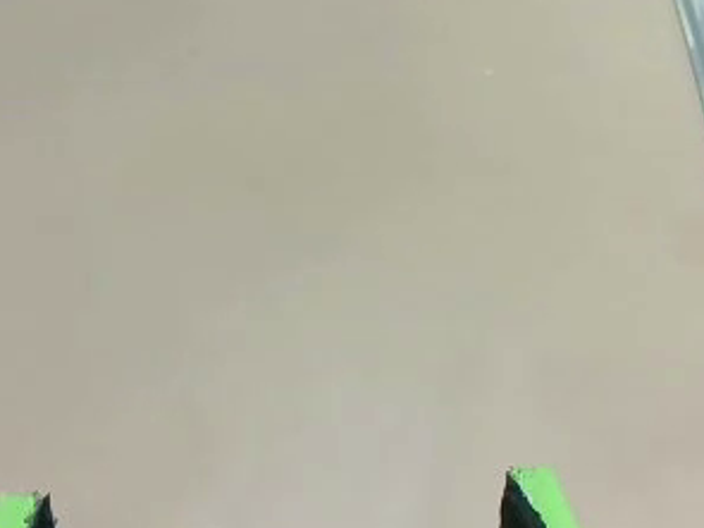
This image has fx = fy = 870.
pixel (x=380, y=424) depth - 19.0 inches
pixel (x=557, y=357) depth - 20.0 inches
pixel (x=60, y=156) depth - 23.1 inches
